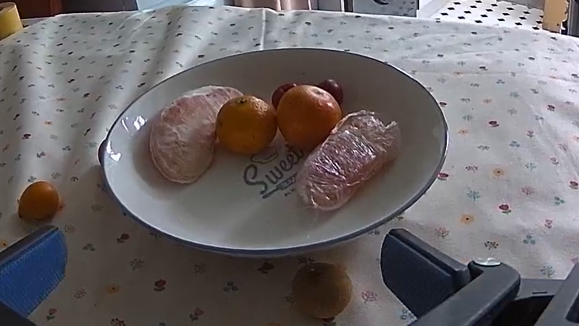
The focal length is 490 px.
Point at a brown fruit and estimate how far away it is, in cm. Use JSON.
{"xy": [321, 290], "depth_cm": 20.4}
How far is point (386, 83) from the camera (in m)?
0.321
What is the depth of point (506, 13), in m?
2.205
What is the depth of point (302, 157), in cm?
31.2
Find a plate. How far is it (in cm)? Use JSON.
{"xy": [247, 213], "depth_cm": 27.7}
